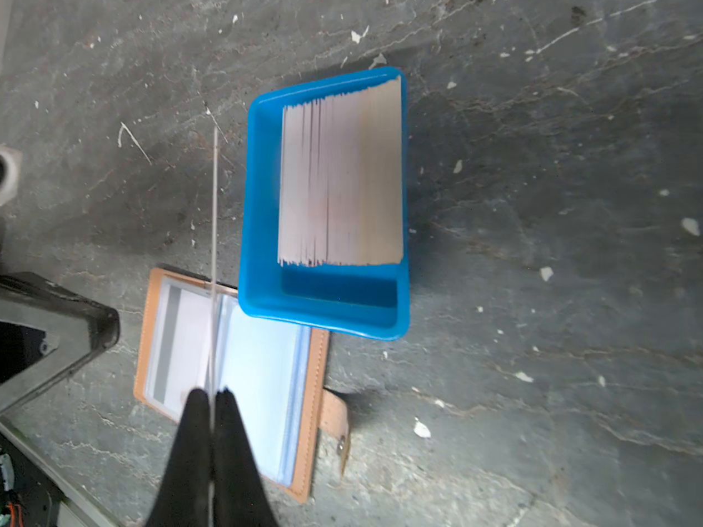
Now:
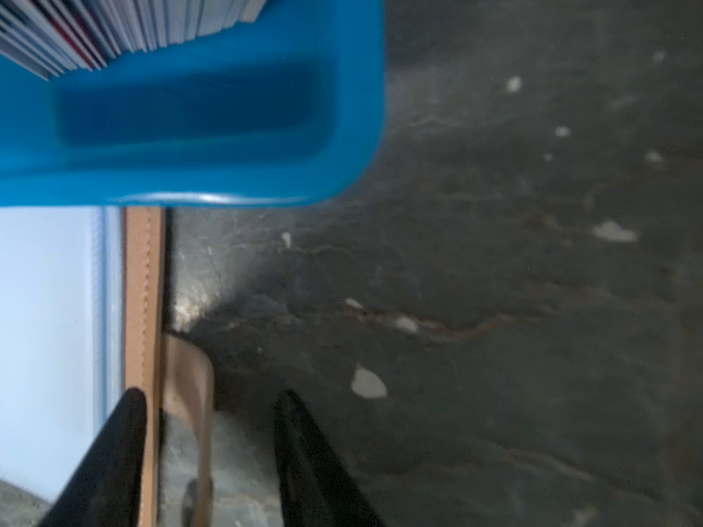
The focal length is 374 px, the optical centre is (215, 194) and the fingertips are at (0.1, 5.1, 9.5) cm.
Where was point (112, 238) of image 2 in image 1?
[304, 339]
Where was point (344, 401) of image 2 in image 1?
[411, 436]
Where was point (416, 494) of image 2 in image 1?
[445, 491]
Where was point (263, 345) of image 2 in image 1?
[372, 402]
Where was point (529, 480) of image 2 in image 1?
[497, 490]
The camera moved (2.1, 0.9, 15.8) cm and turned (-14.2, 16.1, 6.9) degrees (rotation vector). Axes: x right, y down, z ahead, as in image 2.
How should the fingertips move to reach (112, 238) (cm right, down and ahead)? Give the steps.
In image 1: (304, 339)
Lens distortion: small
With the camera's turn undone = (304, 339) rotated by (14.2, -16.1, -6.9) degrees = (205, 232)
Parallax in x = 205 − 112 = 93 px
Pixels from centre = 205 − 215 = -10 px
Depth = (focal length × move right − pixels from centre × move ahead) / parallax = (374 × 2.1 − (-10) × 15.8) / 93 = (785.4 − (-158)) / 93 = 943.4 / 93 = 10.1 cm
Right of the camera = (x − centre x) × depth / focal length = (112 − 215) × 10.1 / 374 = -2.8 cm
Down from the camera = (y − centre y) × depth / focal length = (238 − 194) × 10.1 / 374 = 1.2 cm
Offset = (right, down, depth) − fingertips = (-2.8, 1.2, 10.1) − (0.1, 5.1, 9.5) = (-2.9, -3.9, 0.6) cm
Would the fingertips close on that exact spot? no
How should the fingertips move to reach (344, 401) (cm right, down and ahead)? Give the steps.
In image 1: (411, 436)
Lens distortion: small, but non-square pixels can throw off triangulation
Depth ≈ 9.3 cm
Right of the camera ≈ 3.2 cm
Down from the camera ≈ 4.8 cm
Offset = (right, down, depth) − fingertips = (3.2, 4.8, 9.3) − (0.1, 5.1, 9.5) = (3.1, -0.3, -0.2) cm
Would the fingertips close on that exact spot? maybe
